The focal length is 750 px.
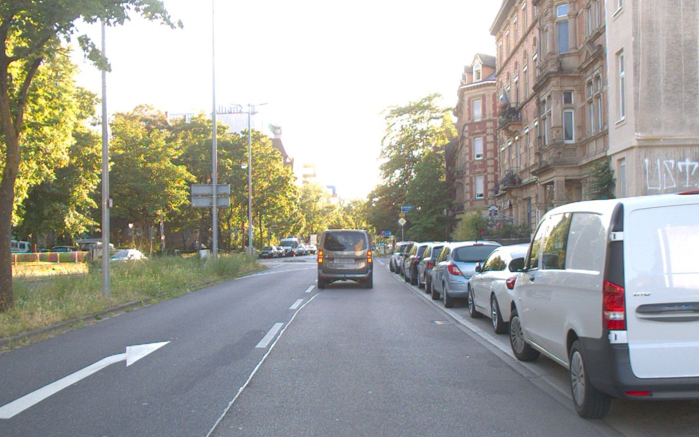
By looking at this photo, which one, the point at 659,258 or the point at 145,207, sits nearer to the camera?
the point at 659,258

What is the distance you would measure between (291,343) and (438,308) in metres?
6.95

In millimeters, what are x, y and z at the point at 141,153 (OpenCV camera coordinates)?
(-17160, -5060, 62529)

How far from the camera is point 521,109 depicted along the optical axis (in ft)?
151

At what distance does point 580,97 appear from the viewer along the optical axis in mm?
32727

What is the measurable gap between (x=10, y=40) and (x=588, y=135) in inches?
949

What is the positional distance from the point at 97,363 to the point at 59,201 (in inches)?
1826

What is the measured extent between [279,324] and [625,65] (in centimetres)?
1797

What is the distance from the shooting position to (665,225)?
5924 mm

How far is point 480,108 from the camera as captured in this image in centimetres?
7230

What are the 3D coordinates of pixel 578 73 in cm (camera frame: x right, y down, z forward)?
(984, -595, 3254)

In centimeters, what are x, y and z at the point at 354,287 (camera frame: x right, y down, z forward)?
(16, 224, 2582)

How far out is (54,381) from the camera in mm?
8064

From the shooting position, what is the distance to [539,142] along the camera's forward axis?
35600mm

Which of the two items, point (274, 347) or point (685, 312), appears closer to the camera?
point (685, 312)

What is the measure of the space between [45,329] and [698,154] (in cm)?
2166

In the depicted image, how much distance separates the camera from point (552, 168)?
3276 centimetres

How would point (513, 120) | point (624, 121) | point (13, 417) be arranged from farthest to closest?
point (513, 120), point (624, 121), point (13, 417)

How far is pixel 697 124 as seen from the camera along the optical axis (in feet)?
83.5

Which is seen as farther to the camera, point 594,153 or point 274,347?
point 594,153

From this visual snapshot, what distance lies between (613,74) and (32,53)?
70.4 ft

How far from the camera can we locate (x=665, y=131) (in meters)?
25.5

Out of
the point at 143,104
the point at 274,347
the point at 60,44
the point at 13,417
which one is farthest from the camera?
the point at 143,104
